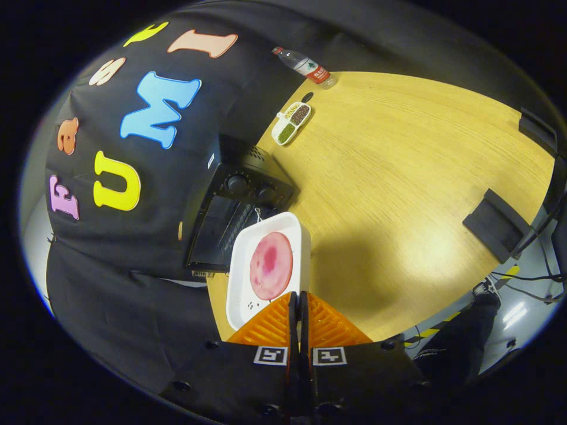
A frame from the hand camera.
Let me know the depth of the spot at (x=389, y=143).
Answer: The distance from the camera to the spot at (x=389, y=143) is 252 mm.
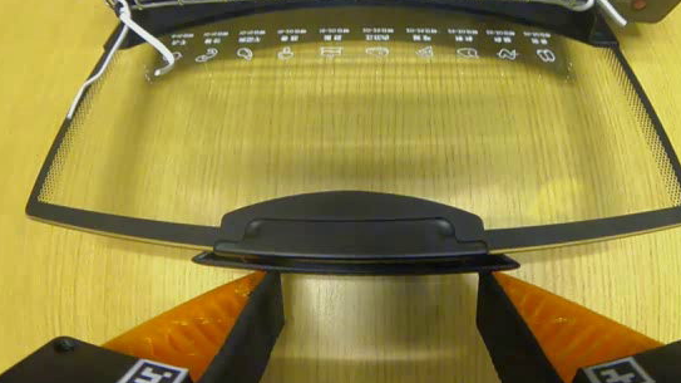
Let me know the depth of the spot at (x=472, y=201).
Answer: The distance from the camera to the spot at (x=472, y=201) is 149 mm.
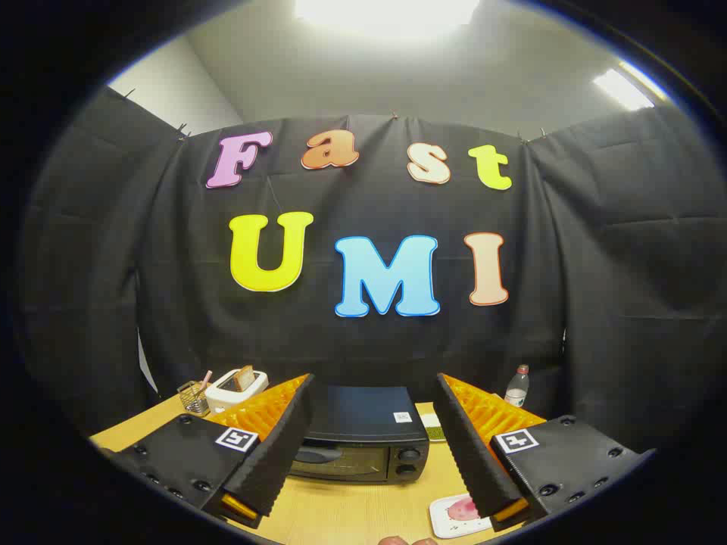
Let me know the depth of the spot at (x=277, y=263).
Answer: The distance from the camera to the spot at (x=277, y=263) is 780 mm.
